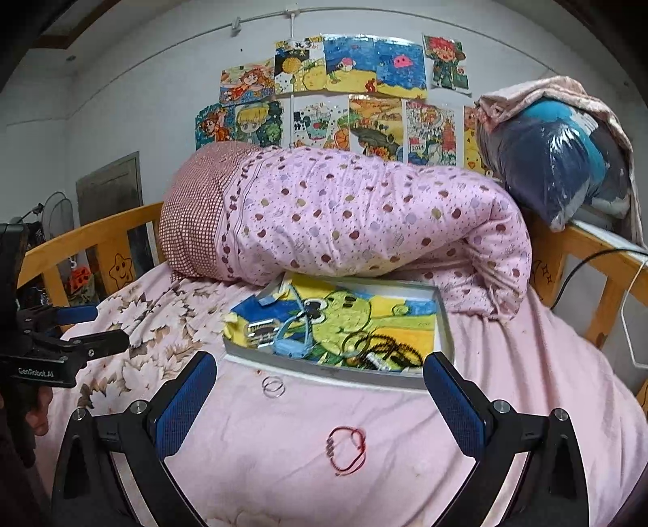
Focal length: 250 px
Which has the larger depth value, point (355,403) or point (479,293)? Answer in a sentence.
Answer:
In this photo, of point (355,403) and point (479,293), the more distant one is point (479,293).
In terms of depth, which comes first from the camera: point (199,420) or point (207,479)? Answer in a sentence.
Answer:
Comparing how far point (199,420) and point (207,479) are from the camera, the nearer is point (207,479).
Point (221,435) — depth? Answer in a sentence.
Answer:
The estimated depth of point (221,435) from the camera is 23.7 centimetres.
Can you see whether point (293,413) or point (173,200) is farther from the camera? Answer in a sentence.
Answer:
Of point (293,413) and point (173,200), the more distant from the viewpoint is point (173,200).
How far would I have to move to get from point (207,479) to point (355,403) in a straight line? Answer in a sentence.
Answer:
The real-world distance between point (207,479) and point (355,403) is approximately 20.2 centimetres.
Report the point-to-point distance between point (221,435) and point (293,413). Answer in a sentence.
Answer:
Point (293,413) lies at a distance from point (221,435) of about 9.4 centimetres.
